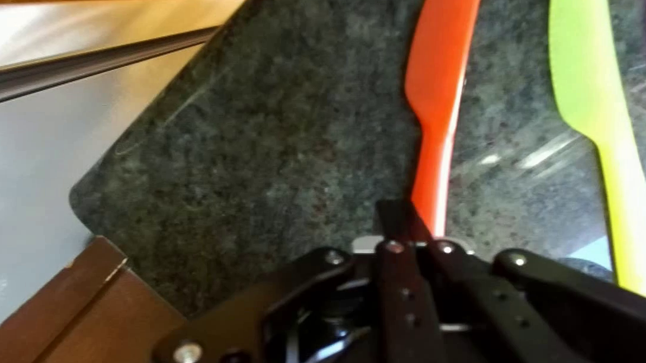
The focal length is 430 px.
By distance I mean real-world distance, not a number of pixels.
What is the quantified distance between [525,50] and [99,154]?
31.6 cm

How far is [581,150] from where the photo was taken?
0.186 meters

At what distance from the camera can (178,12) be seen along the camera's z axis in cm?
62.2

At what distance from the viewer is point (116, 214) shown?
0.226m

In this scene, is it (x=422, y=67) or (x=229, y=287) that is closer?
(x=422, y=67)

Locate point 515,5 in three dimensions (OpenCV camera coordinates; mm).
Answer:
(73, -67, 167)

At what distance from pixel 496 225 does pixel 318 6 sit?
126mm

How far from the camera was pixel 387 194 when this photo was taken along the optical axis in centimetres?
20.4

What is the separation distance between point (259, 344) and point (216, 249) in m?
0.144

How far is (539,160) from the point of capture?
0.621ft

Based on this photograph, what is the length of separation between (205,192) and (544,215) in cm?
16.0

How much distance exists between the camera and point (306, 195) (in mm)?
209

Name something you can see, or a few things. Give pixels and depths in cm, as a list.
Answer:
- green knife (589, 82): 17.3 cm
- orange knife (444, 70): 17.5 cm

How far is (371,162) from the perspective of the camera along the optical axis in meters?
0.199

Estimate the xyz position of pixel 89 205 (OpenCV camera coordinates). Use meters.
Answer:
(-0.123, 0.013, 0.226)

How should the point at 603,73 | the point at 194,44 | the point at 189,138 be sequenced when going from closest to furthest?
the point at 603,73 < the point at 189,138 < the point at 194,44

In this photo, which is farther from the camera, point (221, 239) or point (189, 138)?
point (221, 239)

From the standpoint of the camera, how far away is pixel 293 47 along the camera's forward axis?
182 mm
